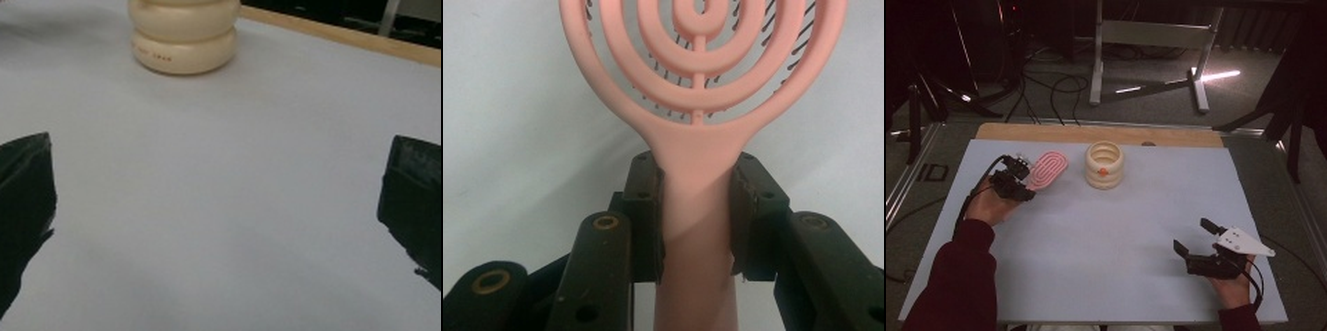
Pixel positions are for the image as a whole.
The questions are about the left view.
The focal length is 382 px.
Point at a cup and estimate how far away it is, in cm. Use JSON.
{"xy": [184, 6], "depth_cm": 30.6}
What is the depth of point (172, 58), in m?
0.33
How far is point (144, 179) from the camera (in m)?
0.24
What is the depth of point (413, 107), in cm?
30.1
